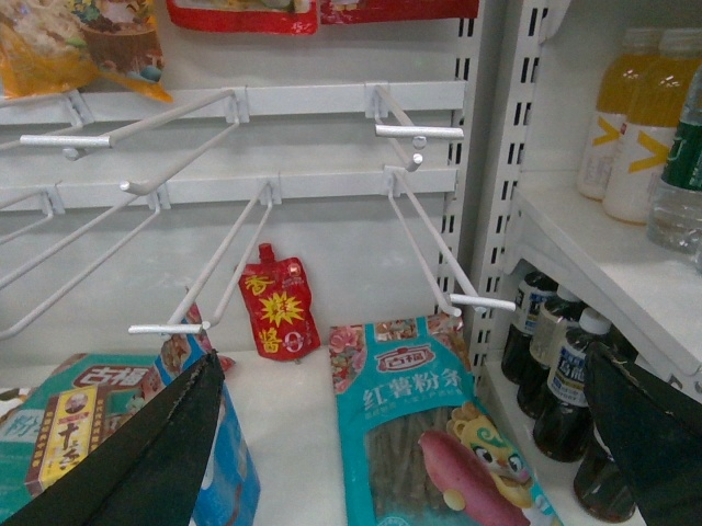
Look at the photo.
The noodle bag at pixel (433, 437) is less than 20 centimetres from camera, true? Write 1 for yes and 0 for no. 0
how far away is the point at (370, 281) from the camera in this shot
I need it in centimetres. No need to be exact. 64 centimetres
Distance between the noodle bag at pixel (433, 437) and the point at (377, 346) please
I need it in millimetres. 181 millimetres
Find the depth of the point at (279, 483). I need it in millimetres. 475 millimetres
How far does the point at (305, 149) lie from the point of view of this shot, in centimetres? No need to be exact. 52 centimetres
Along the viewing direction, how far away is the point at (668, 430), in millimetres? 76 millimetres
